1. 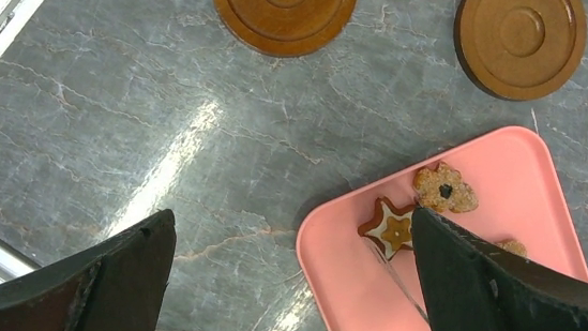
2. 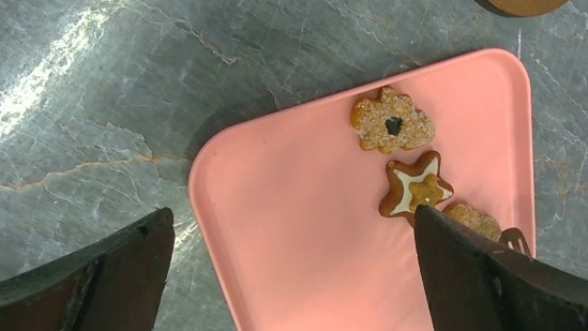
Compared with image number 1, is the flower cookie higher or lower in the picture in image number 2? Higher
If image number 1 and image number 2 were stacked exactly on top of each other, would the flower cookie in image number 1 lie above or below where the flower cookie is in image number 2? Below
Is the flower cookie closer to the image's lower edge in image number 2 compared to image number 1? No
